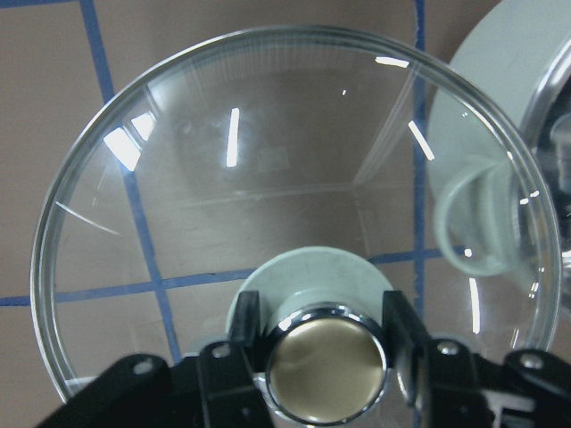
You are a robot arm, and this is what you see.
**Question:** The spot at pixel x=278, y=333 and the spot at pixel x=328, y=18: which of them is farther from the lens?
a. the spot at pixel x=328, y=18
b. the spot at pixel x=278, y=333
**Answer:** a

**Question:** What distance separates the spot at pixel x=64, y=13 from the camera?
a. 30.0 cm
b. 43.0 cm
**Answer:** a

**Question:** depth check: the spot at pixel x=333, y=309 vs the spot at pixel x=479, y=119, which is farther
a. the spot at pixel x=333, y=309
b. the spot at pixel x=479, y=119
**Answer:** b

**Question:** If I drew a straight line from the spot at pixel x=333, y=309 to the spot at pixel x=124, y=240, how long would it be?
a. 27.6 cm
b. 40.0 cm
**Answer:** a

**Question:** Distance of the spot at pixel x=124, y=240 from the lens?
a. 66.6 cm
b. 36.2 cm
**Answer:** b

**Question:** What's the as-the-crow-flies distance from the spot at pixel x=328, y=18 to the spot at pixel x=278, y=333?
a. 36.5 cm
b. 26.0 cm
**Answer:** b

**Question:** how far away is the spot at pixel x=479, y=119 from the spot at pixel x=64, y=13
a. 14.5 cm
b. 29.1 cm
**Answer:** b

